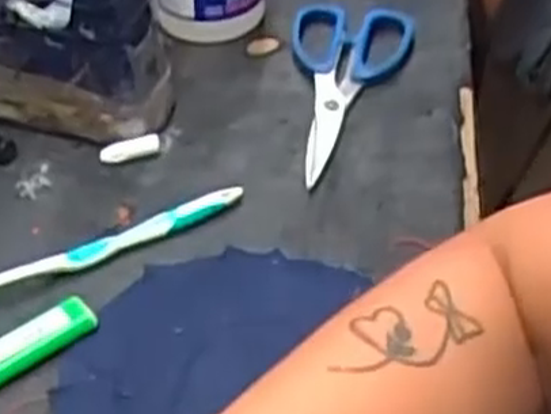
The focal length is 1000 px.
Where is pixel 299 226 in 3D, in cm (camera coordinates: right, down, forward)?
(1.3, 1.0, 56.4)

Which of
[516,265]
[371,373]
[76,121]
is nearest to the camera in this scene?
[371,373]

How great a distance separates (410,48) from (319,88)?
8.0cm

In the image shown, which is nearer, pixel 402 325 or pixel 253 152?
pixel 402 325

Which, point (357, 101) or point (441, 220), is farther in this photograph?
point (357, 101)

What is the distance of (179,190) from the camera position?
59.2 centimetres

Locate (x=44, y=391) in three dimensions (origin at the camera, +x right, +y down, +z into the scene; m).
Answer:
(-0.112, 0.089, 0.481)

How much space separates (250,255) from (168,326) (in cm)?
6.4

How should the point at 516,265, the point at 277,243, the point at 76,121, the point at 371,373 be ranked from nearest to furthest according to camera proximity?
the point at 371,373 < the point at 516,265 < the point at 277,243 < the point at 76,121

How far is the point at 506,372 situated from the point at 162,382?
19.7 centimetres

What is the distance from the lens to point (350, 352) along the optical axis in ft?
1.085

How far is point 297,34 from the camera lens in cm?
68.9

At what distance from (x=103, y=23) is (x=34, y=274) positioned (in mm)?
151

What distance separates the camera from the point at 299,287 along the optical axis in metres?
0.527

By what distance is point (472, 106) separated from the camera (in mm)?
650

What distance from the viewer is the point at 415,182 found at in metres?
0.593

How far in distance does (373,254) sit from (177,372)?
131 mm

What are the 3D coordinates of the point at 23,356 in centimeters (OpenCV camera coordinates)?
(-12.3, 7.3, 48.8)

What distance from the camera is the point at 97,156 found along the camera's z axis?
1.990 feet

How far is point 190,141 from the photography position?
62.0 cm

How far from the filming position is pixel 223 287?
530 mm

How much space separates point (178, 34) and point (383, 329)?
407 mm

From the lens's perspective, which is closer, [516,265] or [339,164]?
[516,265]
